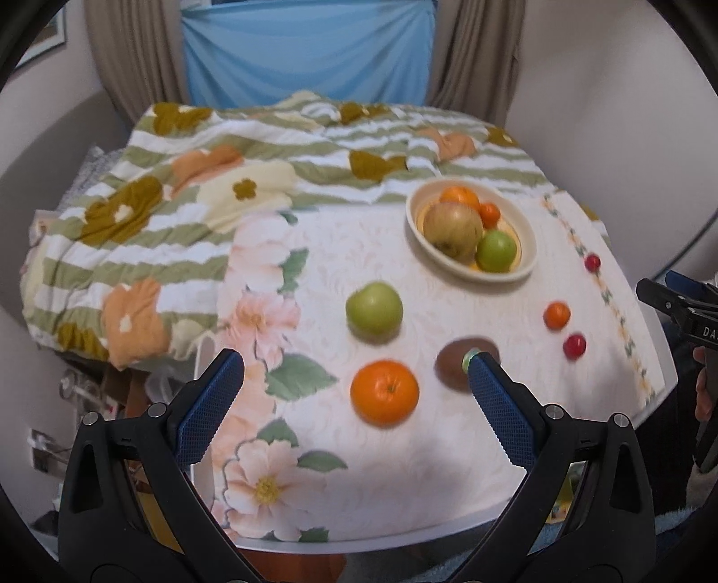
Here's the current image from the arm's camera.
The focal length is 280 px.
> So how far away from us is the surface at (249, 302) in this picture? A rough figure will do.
~30 centimetres
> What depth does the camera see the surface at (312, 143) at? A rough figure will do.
~81 centimetres
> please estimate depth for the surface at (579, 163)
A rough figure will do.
~78 centimetres
